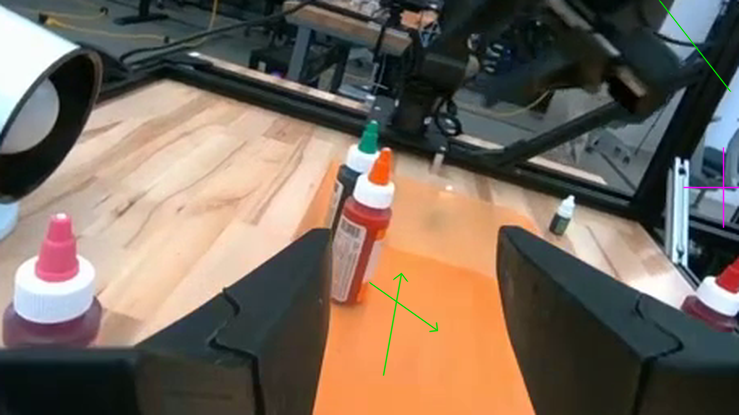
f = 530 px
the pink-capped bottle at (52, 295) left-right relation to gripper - Left
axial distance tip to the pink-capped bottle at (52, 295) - 2.8in
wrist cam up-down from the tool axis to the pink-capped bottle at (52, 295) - Down: 2.4in
